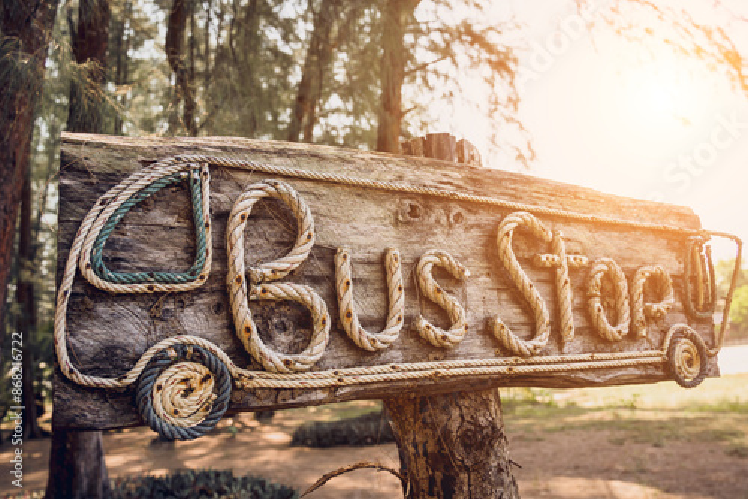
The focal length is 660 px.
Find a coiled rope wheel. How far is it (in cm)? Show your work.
Pixel: (183, 392)
Endpoints: (151, 428), (216, 356)
Apparent size = √((216 − 151)² + (428 − 356)²) = 97 px
True size ≈ 14.0 cm
Depth = focal length × true size ÷ apparent size = 660 × 14.0 ÷ 97 = 95.3 cm
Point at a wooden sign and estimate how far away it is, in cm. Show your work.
Pixel: (352, 283)
Endpoints: (60, 278), (711, 287)
Apparent size = √((711 − 60)² + (287 − 278)²) = 651 px
True size ≈ 110.5 cm
Depth = focal length × true size ÷ apparent size = 660 × 110.5 ÷ 651 = 112.0 cm
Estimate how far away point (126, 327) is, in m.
0.959
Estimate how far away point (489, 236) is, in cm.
130.8
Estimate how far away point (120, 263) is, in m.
0.975
